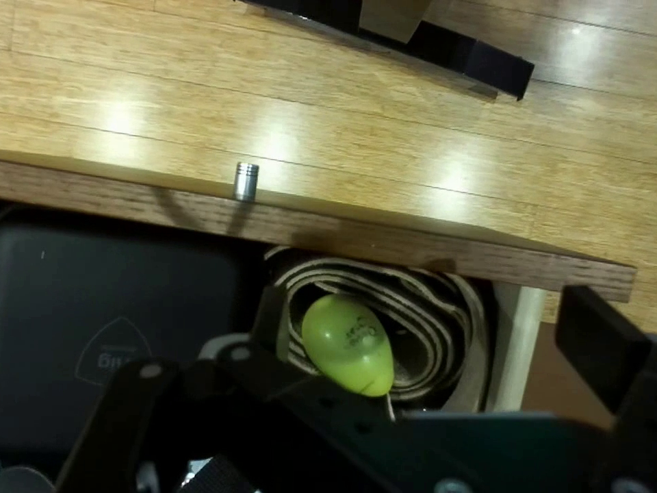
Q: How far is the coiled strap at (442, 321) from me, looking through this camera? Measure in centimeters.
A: 26.4 cm.
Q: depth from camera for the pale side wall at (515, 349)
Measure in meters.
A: 0.233 m.
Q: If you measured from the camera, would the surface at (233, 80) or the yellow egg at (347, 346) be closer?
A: The yellow egg at (347, 346).
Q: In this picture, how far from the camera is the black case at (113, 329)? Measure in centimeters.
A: 22.8 cm.
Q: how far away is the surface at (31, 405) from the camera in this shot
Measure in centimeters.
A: 22.3 cm.
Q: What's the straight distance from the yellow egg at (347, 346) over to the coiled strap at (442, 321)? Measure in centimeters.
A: 5.6 cm.
